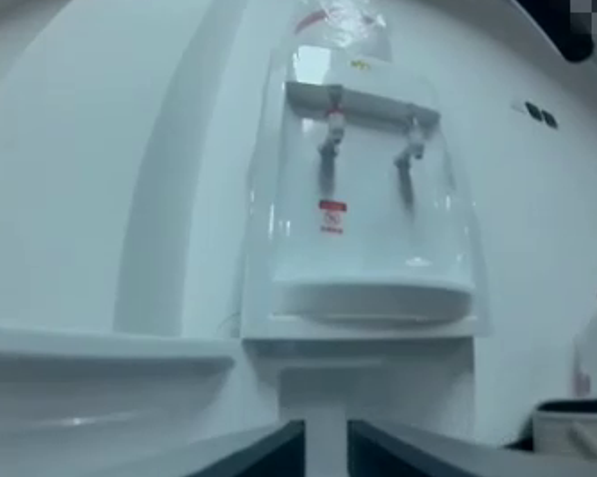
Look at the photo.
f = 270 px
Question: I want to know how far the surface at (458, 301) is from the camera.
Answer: The surface at (458, 301) sits about 259 millimetres away.

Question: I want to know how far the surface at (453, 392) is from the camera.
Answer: 277 millimetres, roughly.

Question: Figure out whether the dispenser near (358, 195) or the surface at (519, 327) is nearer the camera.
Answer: Should be the dispenser near (358, 195).

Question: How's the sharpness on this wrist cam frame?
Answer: Soft and a bit blurry

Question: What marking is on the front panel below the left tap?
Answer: There's a small red and white warning-style label with a red symbol on it.

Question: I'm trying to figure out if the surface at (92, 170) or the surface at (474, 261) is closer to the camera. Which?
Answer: It's the surface at (474, 261).

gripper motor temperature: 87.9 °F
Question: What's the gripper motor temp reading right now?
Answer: The gripper motor is reading 87.9 °F.

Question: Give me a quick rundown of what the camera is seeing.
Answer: The view looks up at a white water dispenser with two taps, set against a white wall. White ledge-like surfaces sit beside and below it, and dark gripper tips show at the bottom edge. A dark-rimmed container is partly visible at the lower right.

